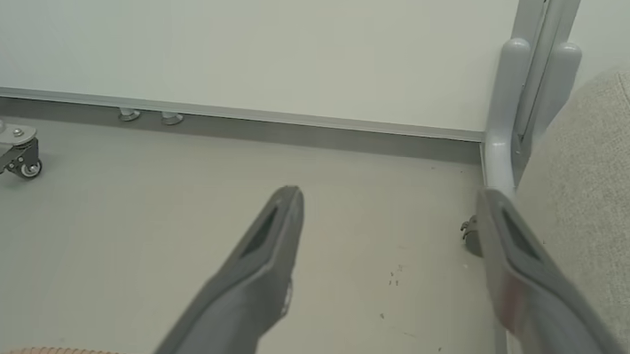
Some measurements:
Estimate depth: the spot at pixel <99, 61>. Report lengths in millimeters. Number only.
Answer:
758
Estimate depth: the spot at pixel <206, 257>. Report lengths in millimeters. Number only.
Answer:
614
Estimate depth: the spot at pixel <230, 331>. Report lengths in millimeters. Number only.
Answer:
76
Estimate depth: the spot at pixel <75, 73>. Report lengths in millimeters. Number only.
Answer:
786
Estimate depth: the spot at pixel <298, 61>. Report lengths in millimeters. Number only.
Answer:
668
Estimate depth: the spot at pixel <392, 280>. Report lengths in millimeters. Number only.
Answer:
557
